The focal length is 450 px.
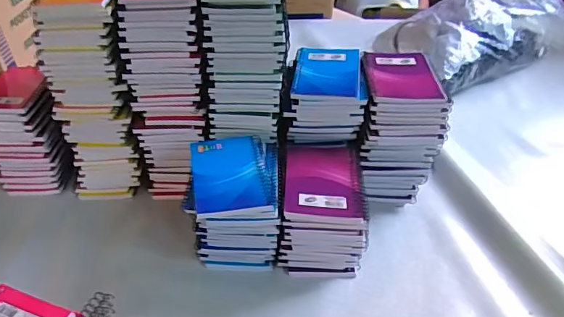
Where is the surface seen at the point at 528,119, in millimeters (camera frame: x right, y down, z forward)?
(432, -66, 880)

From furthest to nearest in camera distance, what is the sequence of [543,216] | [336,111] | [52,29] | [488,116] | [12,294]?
[488,116], [543,216], [336,111], [52,29], [12,294]

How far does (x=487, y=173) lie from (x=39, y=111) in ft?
2.24

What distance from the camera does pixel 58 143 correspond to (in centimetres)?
63.6

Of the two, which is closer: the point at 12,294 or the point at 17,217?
the point at 12,294

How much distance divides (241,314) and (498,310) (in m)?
0.29

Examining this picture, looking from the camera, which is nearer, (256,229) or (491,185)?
(256,229)

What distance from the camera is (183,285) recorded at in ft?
1.75

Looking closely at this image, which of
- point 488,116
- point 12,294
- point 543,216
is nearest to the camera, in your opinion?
point 12,294

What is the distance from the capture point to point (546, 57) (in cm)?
109.1

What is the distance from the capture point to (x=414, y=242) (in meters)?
0.61

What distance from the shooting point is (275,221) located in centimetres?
49.2

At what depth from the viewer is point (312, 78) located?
1.981 ft

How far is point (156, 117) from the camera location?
1.943 ft

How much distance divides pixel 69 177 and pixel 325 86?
16.01 inches

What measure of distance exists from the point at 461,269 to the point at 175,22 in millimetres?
449

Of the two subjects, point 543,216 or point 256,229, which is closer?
point 256,229

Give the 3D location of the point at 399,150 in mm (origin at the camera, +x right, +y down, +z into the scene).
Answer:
(148, -8, 611)

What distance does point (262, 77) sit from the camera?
1.826 feet

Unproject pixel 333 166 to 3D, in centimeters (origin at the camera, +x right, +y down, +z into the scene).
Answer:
(5.9, 1.1, 54.7)

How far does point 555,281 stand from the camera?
548mm

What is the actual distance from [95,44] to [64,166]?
0.749 feet

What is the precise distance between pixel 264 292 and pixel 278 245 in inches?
2.32
